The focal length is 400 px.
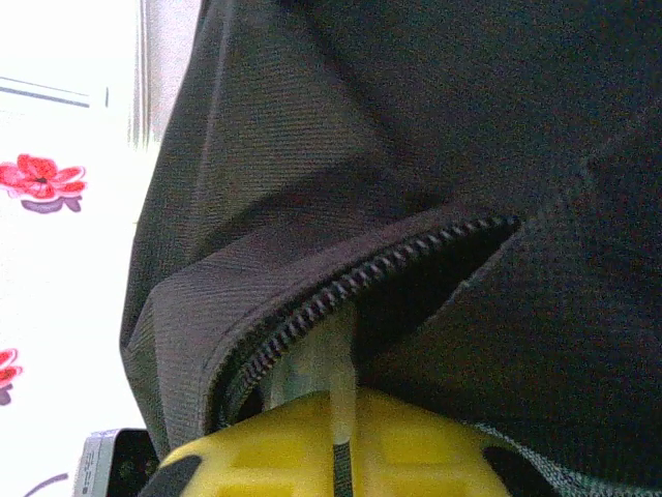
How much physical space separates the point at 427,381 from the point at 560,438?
0.030 metres

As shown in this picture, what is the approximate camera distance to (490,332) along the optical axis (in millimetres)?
80

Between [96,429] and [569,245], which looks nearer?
[569,245]

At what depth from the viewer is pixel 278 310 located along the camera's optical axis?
0.078 metres

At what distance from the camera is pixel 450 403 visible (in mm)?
90

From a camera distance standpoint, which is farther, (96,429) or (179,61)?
(96,429)

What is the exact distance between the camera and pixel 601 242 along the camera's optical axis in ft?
0.243

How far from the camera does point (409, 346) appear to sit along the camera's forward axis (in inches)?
3.44

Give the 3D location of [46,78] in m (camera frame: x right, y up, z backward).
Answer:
(-0.401, 0.238, -0.555)

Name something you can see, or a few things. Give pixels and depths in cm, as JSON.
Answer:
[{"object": "zipper teeth", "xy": [393, 260], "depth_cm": 7.7}]

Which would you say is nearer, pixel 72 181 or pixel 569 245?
pixel 569 245

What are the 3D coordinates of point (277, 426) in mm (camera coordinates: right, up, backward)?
(-10, -32, -73)

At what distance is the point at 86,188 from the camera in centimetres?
61.3

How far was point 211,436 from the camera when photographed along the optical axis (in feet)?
0.228

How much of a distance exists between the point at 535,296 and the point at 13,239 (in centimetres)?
68.0

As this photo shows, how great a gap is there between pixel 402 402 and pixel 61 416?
0.654 m

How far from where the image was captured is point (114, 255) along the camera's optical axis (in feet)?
2.048

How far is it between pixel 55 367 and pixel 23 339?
5.7 centimetres
